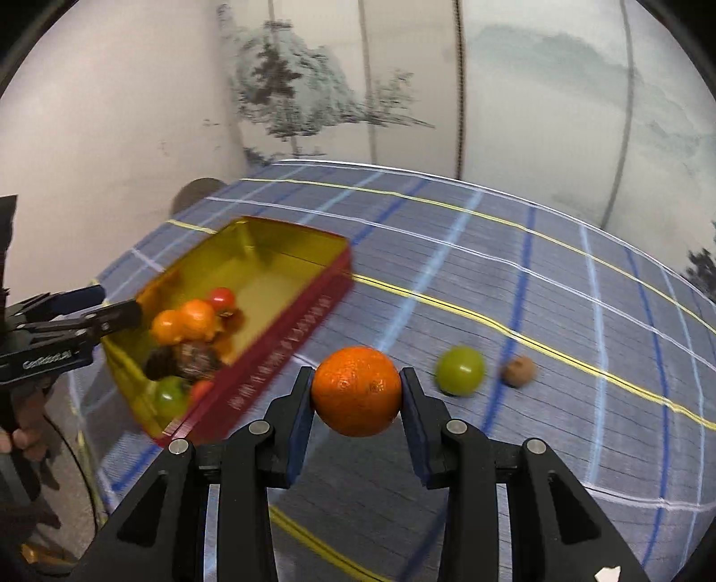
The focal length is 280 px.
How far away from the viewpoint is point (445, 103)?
0.651 meters

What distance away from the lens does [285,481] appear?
0.205ft

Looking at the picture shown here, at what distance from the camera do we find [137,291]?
12.60 inches

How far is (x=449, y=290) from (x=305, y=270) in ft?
0.516

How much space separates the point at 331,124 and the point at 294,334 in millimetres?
1250

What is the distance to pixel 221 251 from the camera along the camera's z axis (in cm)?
31.7

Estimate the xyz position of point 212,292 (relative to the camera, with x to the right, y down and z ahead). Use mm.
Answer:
(-144, -11, 252)

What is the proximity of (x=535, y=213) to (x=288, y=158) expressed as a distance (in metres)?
1.406

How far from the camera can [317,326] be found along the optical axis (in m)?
0.241

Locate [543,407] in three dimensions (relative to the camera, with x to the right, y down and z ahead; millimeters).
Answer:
(145, 80, 165)

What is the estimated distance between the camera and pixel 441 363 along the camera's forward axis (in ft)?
0.591

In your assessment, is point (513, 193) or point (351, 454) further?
point (513, 193)

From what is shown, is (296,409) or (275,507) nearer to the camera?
(296,409)

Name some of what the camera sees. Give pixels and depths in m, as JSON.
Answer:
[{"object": "small brown fruit", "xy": [519, 370], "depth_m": 0.172}, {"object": "green fruit", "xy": [459, 370], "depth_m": 0.169}, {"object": "orange", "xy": [356, 389], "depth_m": 0.099}, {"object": "tin", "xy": [286, 353], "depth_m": 0.213}]

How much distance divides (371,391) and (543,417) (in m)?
0.159

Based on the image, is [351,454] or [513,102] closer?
[351,454]

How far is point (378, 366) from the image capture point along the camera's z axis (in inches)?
4.16

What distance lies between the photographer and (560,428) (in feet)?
0.491
